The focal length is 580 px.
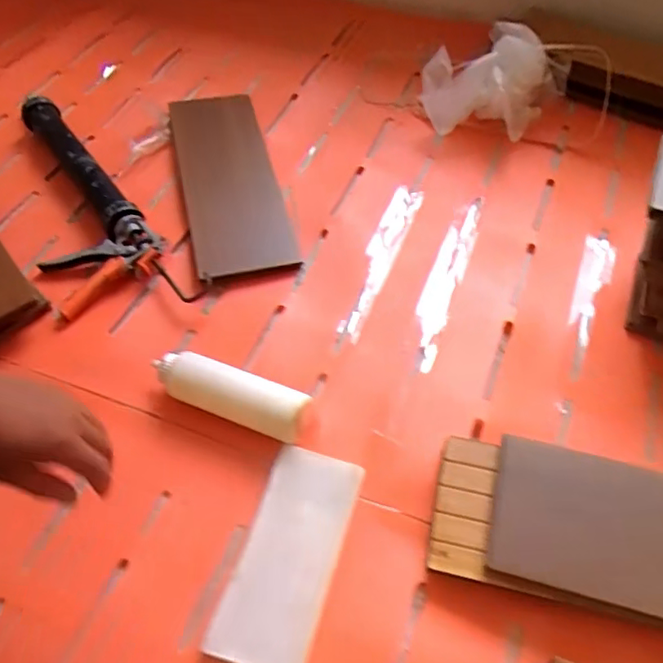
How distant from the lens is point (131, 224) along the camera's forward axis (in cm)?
86.3

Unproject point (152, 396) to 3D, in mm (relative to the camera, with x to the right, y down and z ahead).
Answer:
(-229, 83, 744)

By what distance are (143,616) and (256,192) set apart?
681 mm

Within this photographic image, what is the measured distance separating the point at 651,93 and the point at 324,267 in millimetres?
667

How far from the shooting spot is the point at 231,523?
25.51 inches

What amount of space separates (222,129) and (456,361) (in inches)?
23.01

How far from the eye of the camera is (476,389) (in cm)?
73.9

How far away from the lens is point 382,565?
0.620 metres

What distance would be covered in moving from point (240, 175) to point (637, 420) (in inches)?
28.55

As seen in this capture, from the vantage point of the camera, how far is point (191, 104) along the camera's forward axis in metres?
1.041

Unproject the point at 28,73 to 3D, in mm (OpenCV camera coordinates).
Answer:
(-611, -521, 1171)

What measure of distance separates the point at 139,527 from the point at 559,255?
68.2 cm

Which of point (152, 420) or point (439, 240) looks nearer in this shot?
point (152, 420)

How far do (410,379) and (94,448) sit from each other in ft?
1.339

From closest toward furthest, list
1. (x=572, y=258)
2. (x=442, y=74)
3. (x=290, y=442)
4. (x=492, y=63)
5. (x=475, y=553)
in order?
(x=475, y=553), (x=290, y=442), (x=572, y=258), (x=492, y=63), (x=442, y=74)

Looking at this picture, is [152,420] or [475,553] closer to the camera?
[475,553]

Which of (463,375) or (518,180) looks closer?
(463,375)

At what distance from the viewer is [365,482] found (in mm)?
667

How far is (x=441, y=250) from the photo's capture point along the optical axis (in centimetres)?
88.9

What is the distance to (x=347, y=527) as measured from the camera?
64.2cm

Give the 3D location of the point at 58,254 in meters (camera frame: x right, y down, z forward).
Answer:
(-0.411, -0.116, 0.874)

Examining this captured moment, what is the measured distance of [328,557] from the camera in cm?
62.4

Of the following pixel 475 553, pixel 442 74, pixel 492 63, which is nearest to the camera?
pixel 475 553
